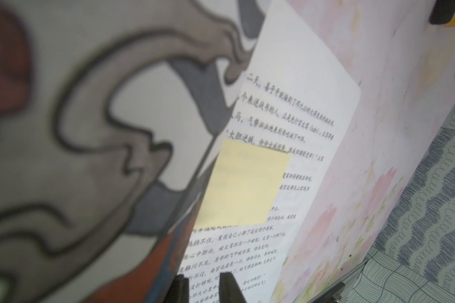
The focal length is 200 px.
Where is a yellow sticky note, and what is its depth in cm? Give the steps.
Location: (245, 181)
Endpoints: (230, 225), (257, 146)
Size in pixels = √((257 − 230)² + (225 − 146)²) = 83 px
Physical size ≈ 5.2 cm
Depth = focal length × physical size / size in pixels = 200 × 5.2 / 83 = 12.5 cm
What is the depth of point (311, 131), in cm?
14.8
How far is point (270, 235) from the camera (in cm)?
17.4
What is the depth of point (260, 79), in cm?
10.4
